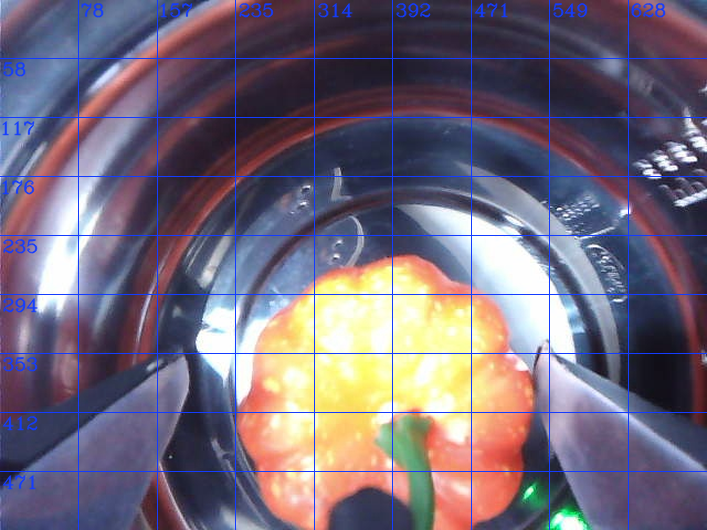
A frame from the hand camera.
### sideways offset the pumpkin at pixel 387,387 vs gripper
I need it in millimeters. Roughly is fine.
right 6

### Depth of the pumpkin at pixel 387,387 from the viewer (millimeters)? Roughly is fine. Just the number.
117

